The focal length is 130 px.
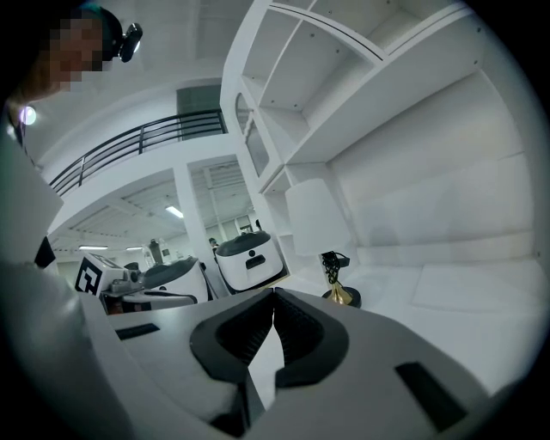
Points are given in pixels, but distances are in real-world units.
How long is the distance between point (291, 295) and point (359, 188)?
20.83 inches

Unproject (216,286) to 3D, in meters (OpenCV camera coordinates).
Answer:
(-0.754, 0.842, 1.468)

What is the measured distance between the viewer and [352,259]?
51.2 centimetres

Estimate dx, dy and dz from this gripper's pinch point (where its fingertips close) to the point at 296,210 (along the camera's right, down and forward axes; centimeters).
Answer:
(5.8, -7.7, 20.5)

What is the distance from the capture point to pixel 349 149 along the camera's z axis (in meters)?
0.444

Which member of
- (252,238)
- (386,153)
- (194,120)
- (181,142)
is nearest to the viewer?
(386,153)

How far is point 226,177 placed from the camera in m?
2.852

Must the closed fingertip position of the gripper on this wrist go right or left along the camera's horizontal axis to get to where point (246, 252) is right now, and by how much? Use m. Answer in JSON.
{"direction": "left", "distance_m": 0.221}

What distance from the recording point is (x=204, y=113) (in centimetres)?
207.8

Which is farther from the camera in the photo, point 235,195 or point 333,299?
point 235,195

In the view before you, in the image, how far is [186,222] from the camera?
1.512m

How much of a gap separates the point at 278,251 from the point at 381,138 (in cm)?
114.1

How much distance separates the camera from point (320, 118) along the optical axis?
1.587ft

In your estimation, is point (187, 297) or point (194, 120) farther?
point (194, 120)

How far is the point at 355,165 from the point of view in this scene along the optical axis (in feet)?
1.467

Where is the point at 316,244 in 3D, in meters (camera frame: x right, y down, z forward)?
(0.094, 0.054, 0.282)

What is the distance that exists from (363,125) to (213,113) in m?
3.156

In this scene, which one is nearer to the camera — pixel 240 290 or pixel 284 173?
pixel 284 173

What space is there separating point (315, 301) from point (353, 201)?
541 mm

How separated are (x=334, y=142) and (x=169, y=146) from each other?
2.451 meters

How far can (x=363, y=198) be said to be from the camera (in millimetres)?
461

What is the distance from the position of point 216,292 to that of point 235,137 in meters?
2.183

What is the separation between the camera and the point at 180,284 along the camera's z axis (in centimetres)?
69.2

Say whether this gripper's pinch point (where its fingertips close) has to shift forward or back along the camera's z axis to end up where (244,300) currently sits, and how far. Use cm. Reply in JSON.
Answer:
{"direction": "back", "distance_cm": 2.1}

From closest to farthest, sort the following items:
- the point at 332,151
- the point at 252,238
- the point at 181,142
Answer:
the point at 332,151, the point at 252,238, the point at 181,142

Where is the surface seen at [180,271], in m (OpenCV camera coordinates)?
(-0.646, 0.349, 0.731)

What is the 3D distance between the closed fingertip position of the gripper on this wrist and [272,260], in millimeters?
1001
